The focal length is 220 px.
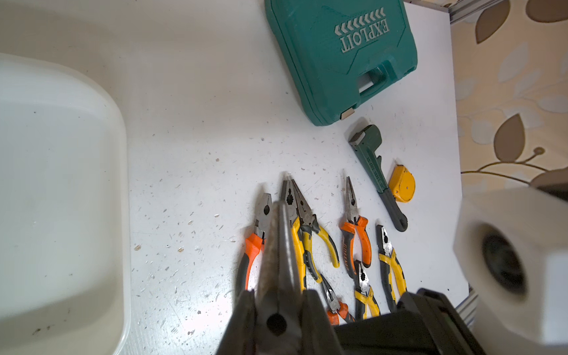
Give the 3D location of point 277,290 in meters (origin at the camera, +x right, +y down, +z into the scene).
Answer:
(-0.003, 0.040, 0.084)

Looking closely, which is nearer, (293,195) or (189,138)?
(189,138)

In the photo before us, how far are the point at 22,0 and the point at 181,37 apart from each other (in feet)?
0.446

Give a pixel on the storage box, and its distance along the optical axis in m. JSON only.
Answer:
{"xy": [30, 183], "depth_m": 0.200}

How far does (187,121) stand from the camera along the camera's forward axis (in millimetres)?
269

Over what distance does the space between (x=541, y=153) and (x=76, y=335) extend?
0.887 meters

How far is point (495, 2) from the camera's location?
1.779 ft

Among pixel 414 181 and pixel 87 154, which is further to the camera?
pixel 414 181

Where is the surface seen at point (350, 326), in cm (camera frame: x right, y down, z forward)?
(2.6, 5.6, 9.0)

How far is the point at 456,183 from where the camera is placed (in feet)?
1.929

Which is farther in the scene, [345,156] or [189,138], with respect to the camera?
[345,156]

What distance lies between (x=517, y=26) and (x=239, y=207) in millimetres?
739

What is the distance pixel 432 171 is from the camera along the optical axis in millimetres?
531

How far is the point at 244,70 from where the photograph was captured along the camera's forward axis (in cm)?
30.3

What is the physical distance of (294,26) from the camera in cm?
28.4

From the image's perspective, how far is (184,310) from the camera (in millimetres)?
273

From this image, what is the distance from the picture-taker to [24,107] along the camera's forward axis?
198 millimetres

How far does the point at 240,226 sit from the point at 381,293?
0.331 metres
